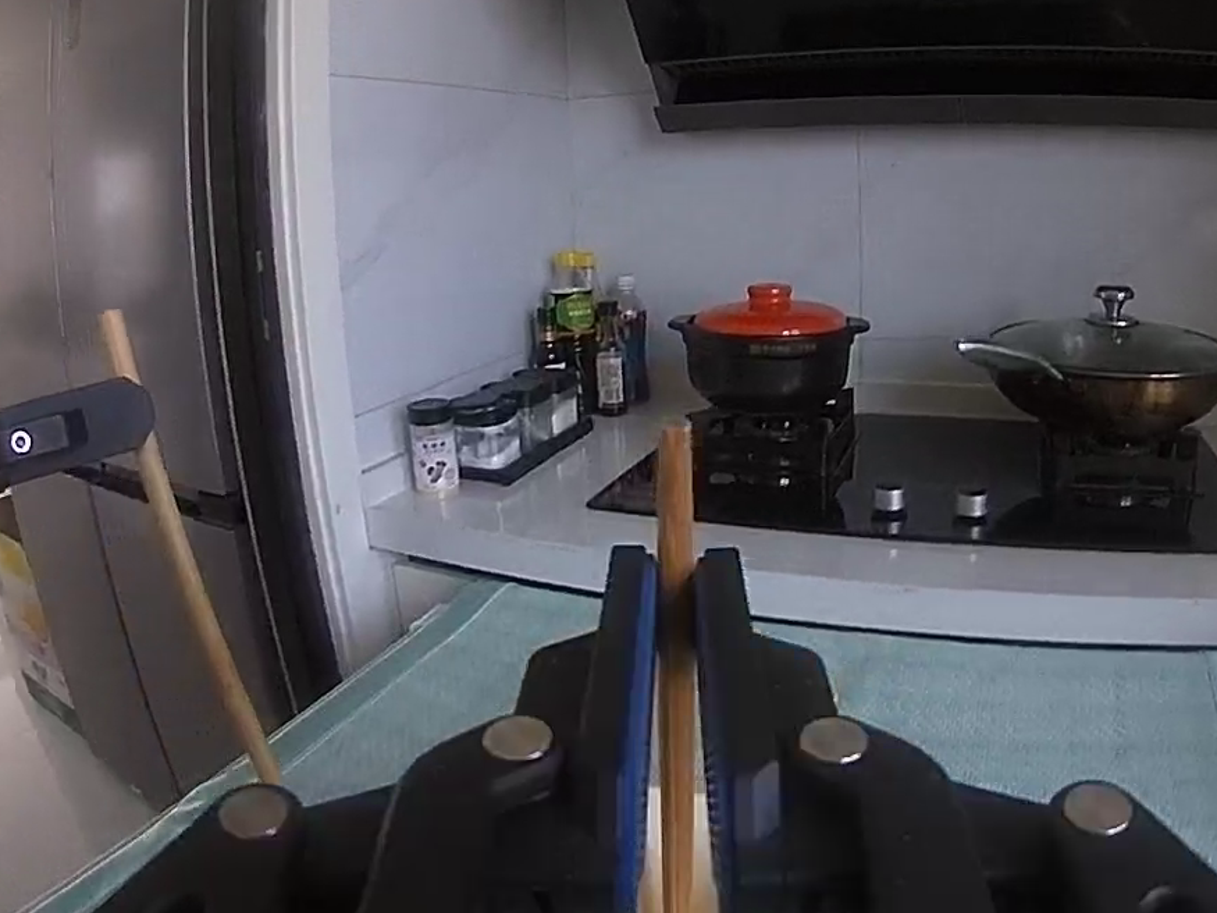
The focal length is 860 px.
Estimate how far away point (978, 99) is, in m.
1.08
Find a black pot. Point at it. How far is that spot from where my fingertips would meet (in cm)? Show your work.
Where the fingertips would meet: at (677, 577), depth ≈ 12.9 cm
Black pot: at (733, 368), depth ≈ 102.4 cm
Ahead = object depth - fingertip depth = 102.4 - 12.9 = 89.5 cm
Right of the fingertips ≈ 7.5 cm
Down from the fingertips ≈ -0.5 cm
Straight-line distance = √(ahead² + right² + down²) = √(89.5² + 7.5² + (-0.5)²) = 89.8 cm
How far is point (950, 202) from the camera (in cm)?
121.5
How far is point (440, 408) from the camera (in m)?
0.98
